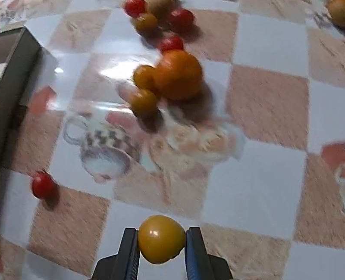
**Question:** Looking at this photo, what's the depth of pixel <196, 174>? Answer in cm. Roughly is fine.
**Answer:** That's 18 centimeters.

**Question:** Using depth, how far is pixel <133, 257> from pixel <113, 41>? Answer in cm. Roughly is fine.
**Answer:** They're about 21 centimeters apart.

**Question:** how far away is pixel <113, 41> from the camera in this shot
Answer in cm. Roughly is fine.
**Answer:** About 24 centimeters from the camera.

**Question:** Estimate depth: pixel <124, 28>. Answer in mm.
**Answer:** Somewhere near 244 millimeters.

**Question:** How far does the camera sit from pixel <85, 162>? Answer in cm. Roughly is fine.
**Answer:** Roughly 20 centimeters from the viewpoint.

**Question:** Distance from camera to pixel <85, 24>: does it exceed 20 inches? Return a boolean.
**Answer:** false

